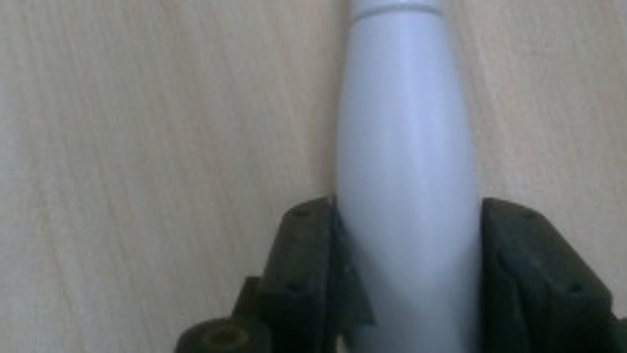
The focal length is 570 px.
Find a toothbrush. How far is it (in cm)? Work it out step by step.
Pixel: (407, 198)
Endpoints: (342, 209), (478, 202)
Size in the image = sqrt((478 - 342)^2 + (209 - 202)^2) = 136 px
Physical size: about 2.1 cm
Distance = focal length * physical size / size in the image = 570 * 2.1 / 136 = 8.8 cm
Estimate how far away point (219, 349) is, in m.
0.066
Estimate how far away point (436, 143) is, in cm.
8.2
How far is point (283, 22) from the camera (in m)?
0.113
